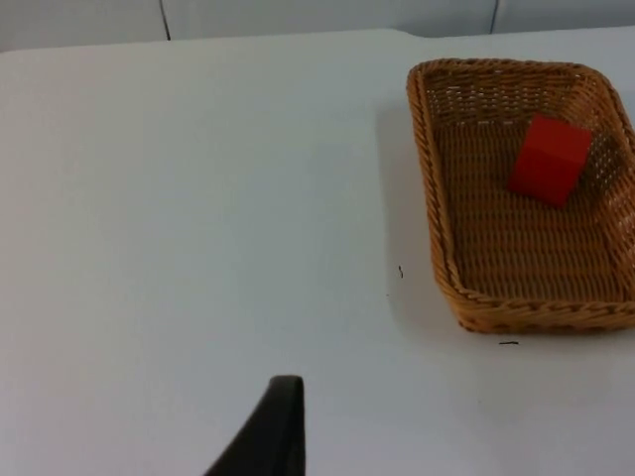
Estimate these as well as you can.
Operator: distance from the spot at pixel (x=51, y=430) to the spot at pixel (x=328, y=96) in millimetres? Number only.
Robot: 423
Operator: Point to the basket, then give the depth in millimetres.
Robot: (x=522, y=192), 534 millimetres
